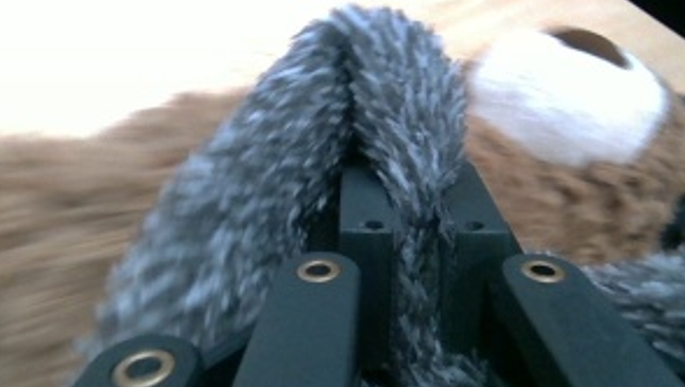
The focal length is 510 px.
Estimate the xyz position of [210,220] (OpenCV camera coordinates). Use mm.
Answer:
(-24, 5, 93)

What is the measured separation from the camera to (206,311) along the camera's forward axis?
0.086m

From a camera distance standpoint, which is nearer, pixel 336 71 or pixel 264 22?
pixel 336 71

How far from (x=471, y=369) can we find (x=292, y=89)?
0.207 ft

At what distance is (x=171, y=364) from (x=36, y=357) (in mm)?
152

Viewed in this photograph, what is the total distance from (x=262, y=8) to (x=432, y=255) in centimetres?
28.9

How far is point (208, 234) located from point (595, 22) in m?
0.411

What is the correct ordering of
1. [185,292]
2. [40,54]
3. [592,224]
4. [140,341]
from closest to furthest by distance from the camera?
[140,341] → [185,292] → [592,224] → [40,54]

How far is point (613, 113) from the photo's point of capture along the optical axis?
155mm

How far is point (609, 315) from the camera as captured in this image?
63 millimetres

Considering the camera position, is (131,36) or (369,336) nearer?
(369,336)

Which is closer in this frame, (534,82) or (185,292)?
(185,292)

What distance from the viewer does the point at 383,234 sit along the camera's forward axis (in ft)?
0.268

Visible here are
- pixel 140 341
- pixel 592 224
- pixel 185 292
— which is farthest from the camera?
pixel 592 224

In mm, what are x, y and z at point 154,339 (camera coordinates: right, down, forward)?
(-24, 19, 66)

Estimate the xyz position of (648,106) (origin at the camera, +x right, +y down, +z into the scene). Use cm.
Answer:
(10.0, -2.9, 16.0)

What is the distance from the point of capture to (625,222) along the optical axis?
0.153 meters

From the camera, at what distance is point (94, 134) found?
0.821ft

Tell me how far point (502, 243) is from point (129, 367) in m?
0.057

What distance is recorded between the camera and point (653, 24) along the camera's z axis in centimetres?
41.5

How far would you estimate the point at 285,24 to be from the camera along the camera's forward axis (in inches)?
12.98

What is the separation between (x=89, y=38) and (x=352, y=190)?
25.9 centimetres

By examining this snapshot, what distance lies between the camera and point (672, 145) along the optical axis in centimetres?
16.3
